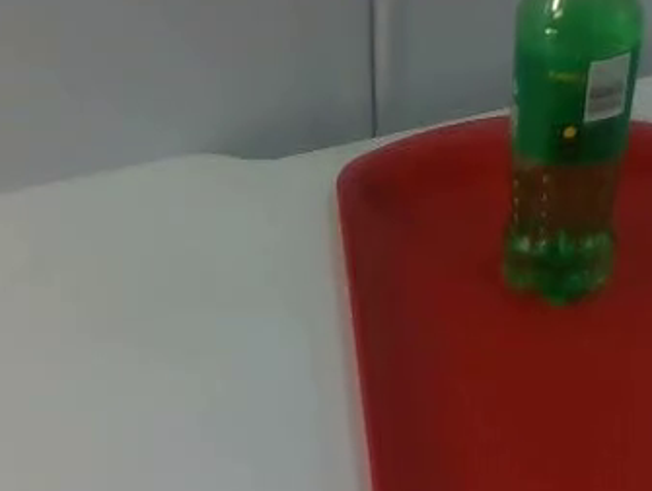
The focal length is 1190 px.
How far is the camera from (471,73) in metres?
0.84

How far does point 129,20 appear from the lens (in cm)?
73.2

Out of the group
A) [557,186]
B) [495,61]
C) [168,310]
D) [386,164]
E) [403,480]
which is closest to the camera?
[403,480]

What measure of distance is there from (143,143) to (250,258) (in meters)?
0.13

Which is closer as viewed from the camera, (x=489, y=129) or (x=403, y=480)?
(x=403, y=480)

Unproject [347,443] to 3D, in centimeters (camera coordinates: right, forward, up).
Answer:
(1.0, 57.6, -9.6)

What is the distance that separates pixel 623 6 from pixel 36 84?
360mm

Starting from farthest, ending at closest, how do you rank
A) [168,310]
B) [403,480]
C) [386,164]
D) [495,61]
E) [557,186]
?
[495,61] → [386,164] → [168,310] → [557,186] → [403,480]

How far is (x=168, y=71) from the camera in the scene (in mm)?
760

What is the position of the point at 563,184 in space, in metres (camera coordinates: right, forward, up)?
(0.121, 0.604, 0.031)

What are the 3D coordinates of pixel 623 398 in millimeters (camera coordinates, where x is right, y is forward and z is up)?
(149, 589, -76)

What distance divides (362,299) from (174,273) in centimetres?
11.9

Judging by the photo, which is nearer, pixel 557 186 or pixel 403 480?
pixel 403 480

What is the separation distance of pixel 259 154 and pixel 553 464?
348 mm

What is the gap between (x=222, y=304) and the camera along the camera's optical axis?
0.67m

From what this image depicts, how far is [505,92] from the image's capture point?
2.838ft

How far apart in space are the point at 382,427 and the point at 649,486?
126 millimetres

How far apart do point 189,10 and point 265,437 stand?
0.958 ft

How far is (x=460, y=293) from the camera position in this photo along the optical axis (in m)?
0.66

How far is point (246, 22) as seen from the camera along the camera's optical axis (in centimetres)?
76.0

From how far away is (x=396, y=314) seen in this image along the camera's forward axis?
2.119ft

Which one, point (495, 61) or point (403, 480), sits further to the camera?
point (495, 61)

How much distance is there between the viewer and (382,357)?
2.007 ft
